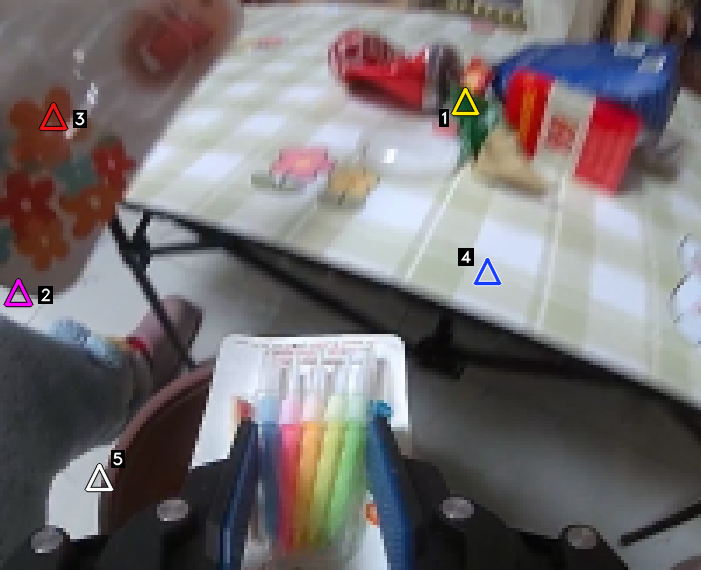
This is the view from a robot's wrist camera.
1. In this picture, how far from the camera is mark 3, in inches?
4.7 in
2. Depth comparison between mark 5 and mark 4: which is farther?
Mark 5
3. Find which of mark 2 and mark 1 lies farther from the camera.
Mark 1
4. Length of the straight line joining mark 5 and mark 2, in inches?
26.5 in
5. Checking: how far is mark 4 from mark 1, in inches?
4.7 in
